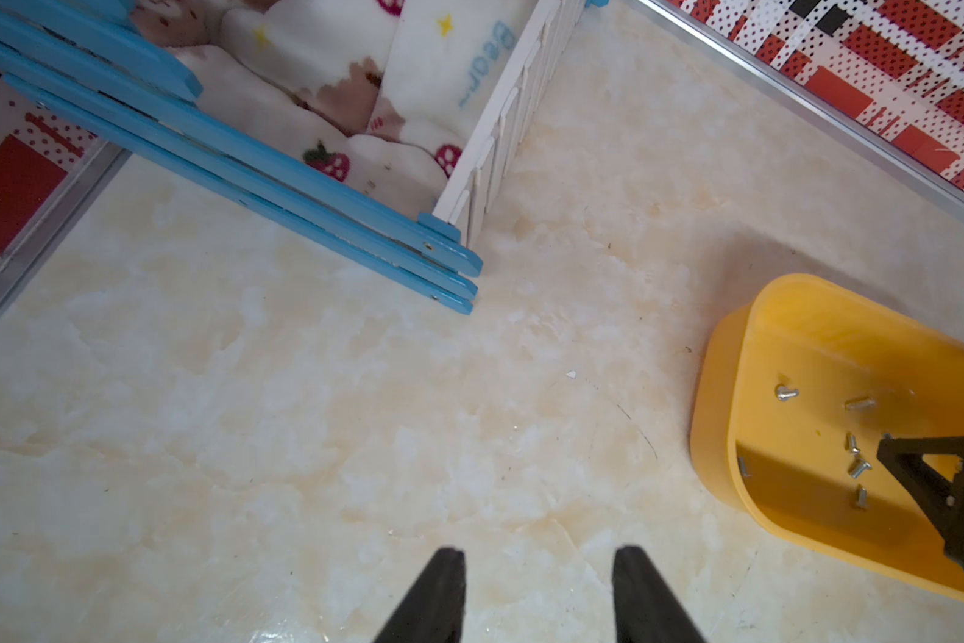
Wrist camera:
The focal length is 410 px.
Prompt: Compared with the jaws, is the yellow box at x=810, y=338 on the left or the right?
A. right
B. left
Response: A.

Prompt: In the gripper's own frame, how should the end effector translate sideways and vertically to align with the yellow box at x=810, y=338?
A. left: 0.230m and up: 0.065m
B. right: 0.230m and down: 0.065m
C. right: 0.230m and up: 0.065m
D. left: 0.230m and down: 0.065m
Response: B.

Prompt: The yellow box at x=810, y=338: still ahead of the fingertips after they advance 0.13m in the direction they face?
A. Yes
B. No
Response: A.

